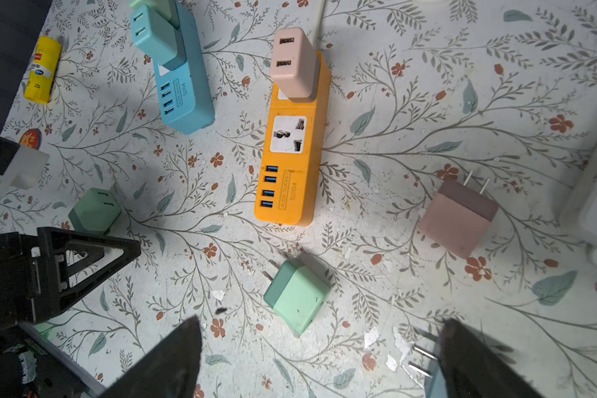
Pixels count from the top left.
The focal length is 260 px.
Input: On which side of the green plug located at (297, 300) do the gripper's jaws appear in the photo, left or right?
Output: right
Input: The orange power strip located at (293, 141) doesn't move. Which way, right or left, does the blue power strip located at (182, 81) need to travel in the image to reach it?
Output: right
Input: OK, so which way does the blue plug located at (432, 382) need to be slid to line up with the gripper, left or right in this view?
Output: left
Input: Would a person carrying the pink plug located at (293, 66) over to the blue plug located at (432, 382) have to move it toward the right or the left side of the photo?
Output: right
Input: Is the blue power strip located at (182, 81) farther from the camera than the blue plug located at (432, 382)? Answer farther if so, closer if not.
Output: farther
Input: Image-space vertical direction needed to move the pink plug located at (293, 66) onto the green plug located at (297, 300): up or down?
Output: down
